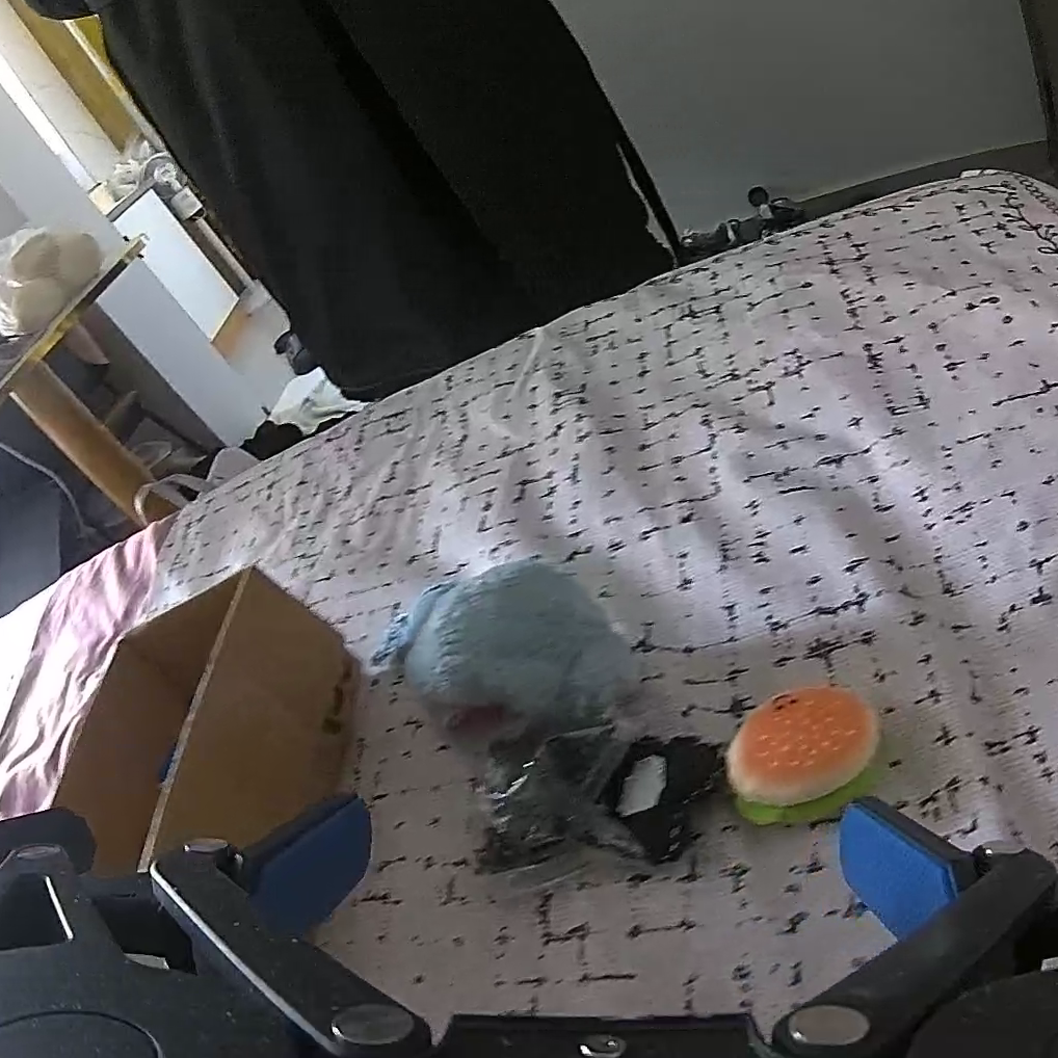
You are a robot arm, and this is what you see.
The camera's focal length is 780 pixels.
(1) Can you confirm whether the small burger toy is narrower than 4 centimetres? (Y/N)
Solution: N.
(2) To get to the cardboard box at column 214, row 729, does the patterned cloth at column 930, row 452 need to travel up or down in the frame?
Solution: Down.
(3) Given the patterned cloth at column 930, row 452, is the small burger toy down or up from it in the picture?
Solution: Down.
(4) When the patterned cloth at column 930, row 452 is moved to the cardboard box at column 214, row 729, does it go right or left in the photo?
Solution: Left.
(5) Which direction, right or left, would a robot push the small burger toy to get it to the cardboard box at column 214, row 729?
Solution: Left.
